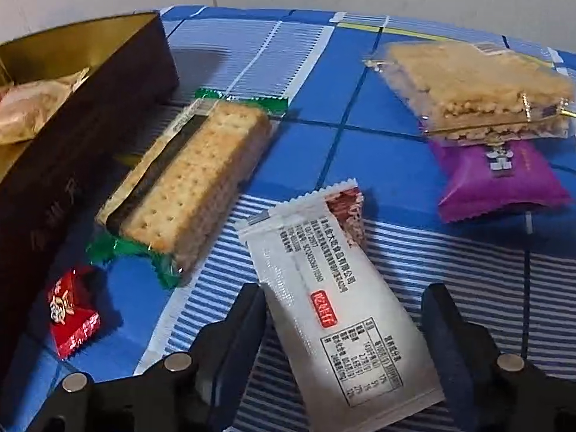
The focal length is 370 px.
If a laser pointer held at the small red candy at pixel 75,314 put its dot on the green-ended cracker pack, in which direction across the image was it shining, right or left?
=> right
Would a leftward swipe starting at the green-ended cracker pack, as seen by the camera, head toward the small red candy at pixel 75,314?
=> yes
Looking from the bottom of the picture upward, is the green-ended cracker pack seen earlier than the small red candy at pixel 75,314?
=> no
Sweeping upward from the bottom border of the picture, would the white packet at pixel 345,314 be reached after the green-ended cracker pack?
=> no
